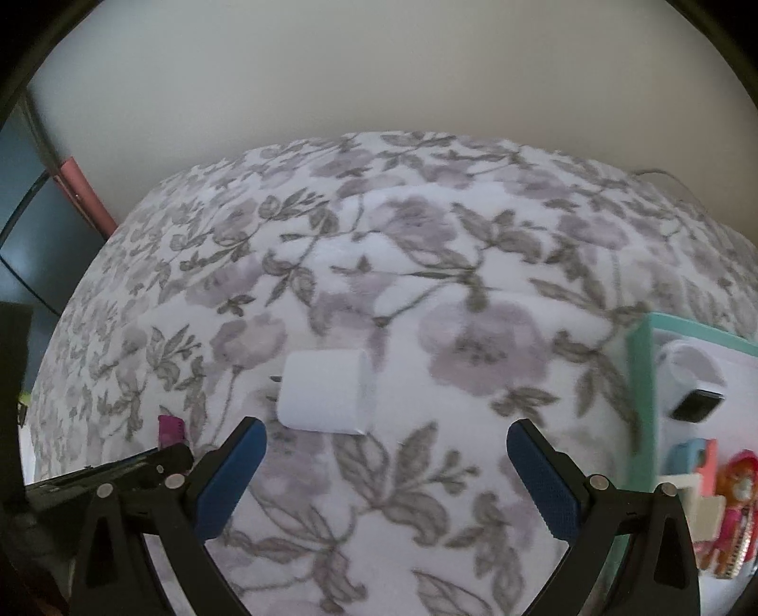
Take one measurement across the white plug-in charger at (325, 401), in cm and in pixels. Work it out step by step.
Actual size ≈ 4.1 cm
Edge pixels: (324, 431), (328, 349)
Size in pixels = √((328 − 324)² + (431 − 349)²) = 82 px
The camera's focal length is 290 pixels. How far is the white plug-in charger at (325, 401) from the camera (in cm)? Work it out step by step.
Distance from the camera = focal length × actual size / size in pixels = 290 × 4.1 / 82 = 14.5 cm
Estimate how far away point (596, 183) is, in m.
0.214
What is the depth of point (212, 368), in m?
0.185
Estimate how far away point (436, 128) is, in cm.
31.4
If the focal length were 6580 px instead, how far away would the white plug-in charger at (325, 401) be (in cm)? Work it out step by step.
Distance from the camera = focal length × actual size / size in pixels = 6580 × 4.1 / 82 = 329.0 cm
